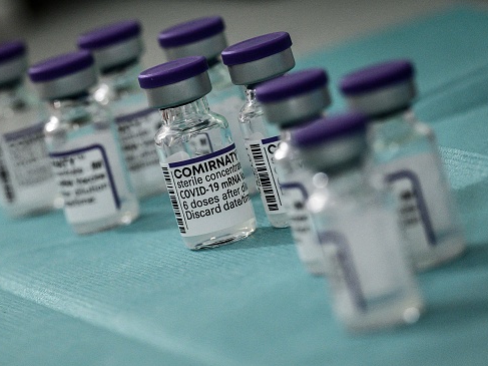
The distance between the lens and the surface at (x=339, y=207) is 29.8 cm.
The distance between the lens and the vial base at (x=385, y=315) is 29.9 cm.
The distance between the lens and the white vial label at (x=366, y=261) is 29.8 cm.
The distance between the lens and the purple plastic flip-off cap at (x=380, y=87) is 31.2 cm.
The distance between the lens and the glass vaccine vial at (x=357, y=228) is 29.8 cm.
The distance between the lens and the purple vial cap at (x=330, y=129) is 29.1 cm.
